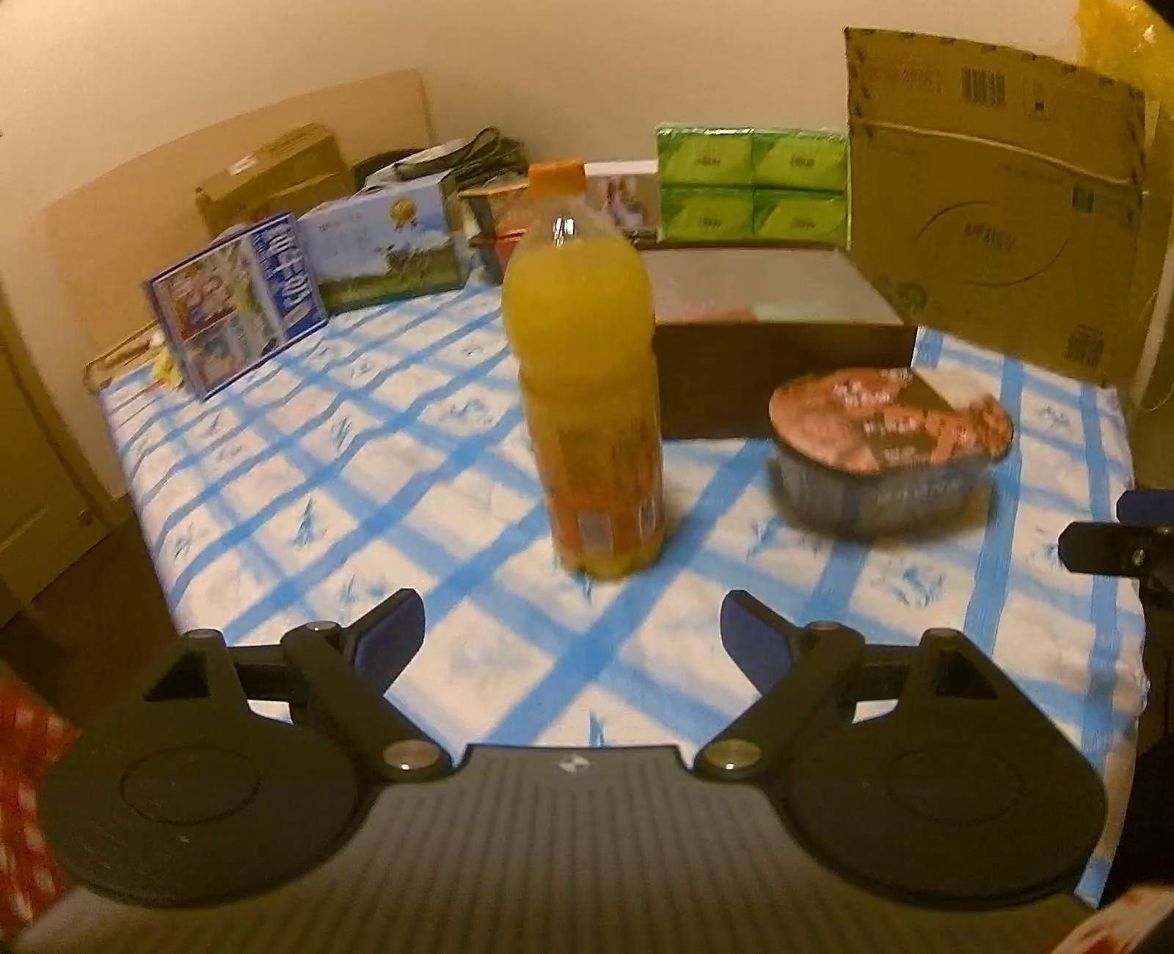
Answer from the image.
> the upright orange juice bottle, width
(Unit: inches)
I'd put it at 3.2 inches.
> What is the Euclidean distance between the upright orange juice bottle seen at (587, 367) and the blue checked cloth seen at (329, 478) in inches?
About 13.8 inches.
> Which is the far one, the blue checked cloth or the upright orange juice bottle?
The blue checked cloth is the more distant one.
